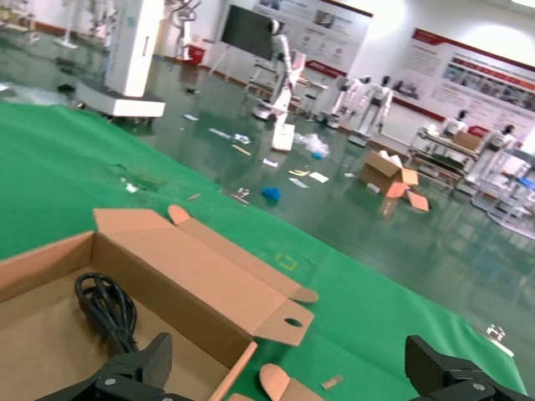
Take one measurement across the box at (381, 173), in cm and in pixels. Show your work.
Real span ~ 57.7 cm
Opposite edges: (365, 166), (407, 186)
Span in the image = sqrt((407 - 365)**2 + (186 - 166)**2) = 47 px
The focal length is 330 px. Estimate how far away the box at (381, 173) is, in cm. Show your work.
Distance = focal length * real span / span in the image = 330 * 57.7 / 47 = 405.1 cm
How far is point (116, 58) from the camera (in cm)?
268.4
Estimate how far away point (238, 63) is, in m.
6.821
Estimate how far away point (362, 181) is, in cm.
437.9
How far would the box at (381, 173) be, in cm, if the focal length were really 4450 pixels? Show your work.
Distance = focal length * real span / span in the image = 4450 * 57.7 / 47 = 5463.1 cm
